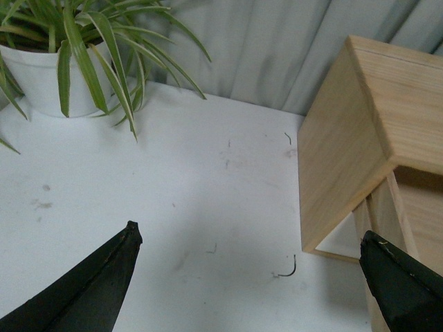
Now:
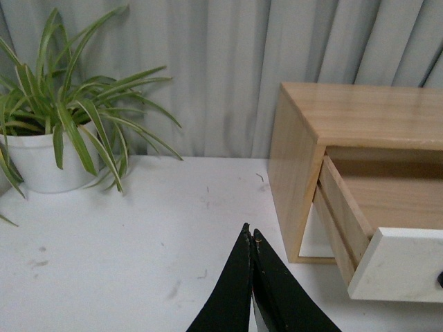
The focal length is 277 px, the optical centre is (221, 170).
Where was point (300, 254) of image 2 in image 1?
[317, 248]
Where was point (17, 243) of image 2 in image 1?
[19, 176]
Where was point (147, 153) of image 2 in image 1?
[166, 82]
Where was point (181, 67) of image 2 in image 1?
out of view
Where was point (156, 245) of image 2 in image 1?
[167, 205]
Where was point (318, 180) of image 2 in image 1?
[370, 195]
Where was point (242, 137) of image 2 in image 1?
[278, 86]
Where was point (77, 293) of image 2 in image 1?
[81, 248]
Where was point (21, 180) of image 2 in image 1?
[22, 94]
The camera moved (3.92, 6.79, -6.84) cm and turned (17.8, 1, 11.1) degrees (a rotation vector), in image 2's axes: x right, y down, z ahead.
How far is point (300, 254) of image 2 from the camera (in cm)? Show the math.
In image 1: (317, 248)
Lens distortion: small
Corrected for the turn = (317, 248) rotated by (-17.8, -1, -11.1) degrees = (349, 328)
Parallax in y = 328 − 254 = 74 px
Pixels from centre = 328 − 170 = 158 px
Depth = (focal length × move down − pixels from centre × move ahead) ÷ parallax = (277 × 6.79 − 158 × (-6.84)) ÷ 74 = (1880.83 − (-1080.72)) ÷ 74 = 2961.55 ÷ 74 = 40.0 cm
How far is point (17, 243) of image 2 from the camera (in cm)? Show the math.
In image 1: (19, 176)
Lens distortion: small
Corrected for the turn = (19, 176) rotated by (-17.8, -1, -11.1) degrees = (9, 310)
Parallax in y = 310 − 243 = 67 px
Pixels from centre = 310 − 170 = 140 px
Depth = (focal length × move down − pixels from centre × move ahead) ÷ parallax = (277 × 6.79 − 140 × (-6.84)) ÷ 67 = (1880.83 − (-957.6)) ÷ 67 = 2838.43 ÷ 67 = 42.4 cm
